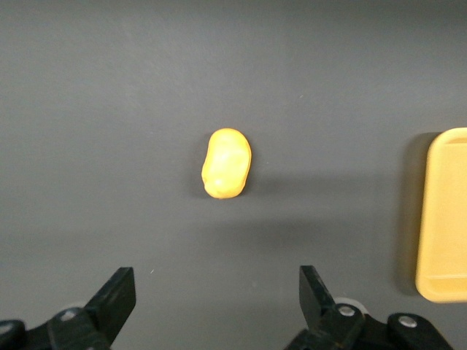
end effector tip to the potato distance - 21.2 centimeters
